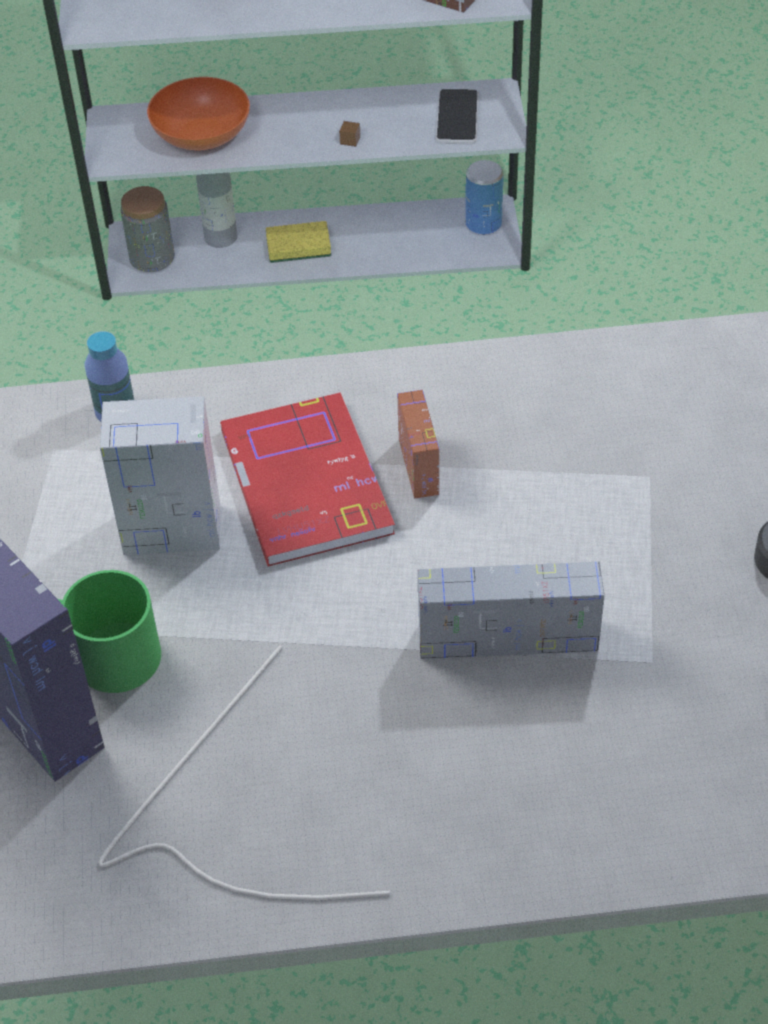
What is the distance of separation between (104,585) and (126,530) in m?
0.09

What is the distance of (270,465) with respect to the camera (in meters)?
1.85

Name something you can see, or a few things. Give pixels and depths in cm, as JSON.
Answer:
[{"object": "mug", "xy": [112, 616], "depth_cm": 173.3}]

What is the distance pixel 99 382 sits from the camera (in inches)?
73.68

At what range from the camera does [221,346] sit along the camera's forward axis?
119.09 inches

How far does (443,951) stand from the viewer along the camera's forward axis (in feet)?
7.51

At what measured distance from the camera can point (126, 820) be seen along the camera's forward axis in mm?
1602

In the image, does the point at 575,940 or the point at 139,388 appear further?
the point at 575,940

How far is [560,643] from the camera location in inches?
66.76

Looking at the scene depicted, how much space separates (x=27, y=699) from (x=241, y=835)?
9.00 inches

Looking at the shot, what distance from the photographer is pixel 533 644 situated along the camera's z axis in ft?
5.56

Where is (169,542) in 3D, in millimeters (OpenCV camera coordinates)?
(-217, 31, 1790)

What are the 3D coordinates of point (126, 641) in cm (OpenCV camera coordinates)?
(-23.8, 12.0, 163.9)

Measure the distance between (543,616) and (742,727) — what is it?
0.21 meters

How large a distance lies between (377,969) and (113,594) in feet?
2.64

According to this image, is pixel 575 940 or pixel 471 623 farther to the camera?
pixel 575 940

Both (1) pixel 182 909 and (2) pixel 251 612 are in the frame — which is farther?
(2) pixel 251 612

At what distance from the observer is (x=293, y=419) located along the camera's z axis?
6.221 ft
